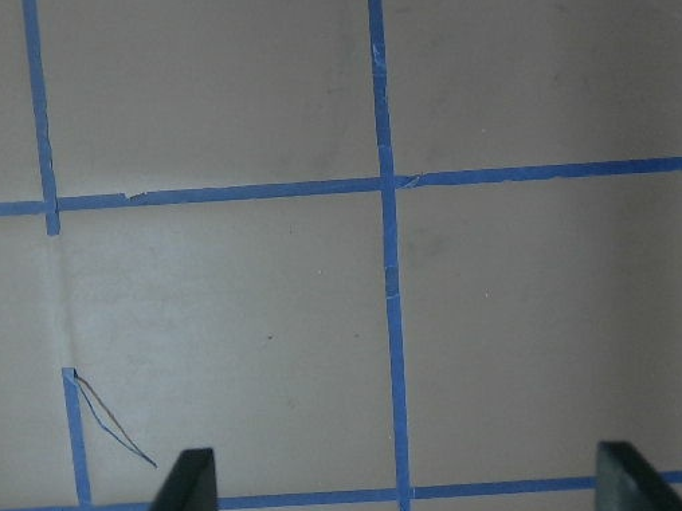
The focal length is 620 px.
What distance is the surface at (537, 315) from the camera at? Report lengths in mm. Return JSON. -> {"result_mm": 463}
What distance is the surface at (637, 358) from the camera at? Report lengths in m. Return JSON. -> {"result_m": 0.47}
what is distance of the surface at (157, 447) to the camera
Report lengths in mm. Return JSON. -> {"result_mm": 485}
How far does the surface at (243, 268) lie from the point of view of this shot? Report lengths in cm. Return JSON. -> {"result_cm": 46}
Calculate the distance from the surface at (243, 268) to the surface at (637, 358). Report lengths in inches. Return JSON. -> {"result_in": 12}
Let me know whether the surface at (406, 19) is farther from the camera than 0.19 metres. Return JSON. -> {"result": true}
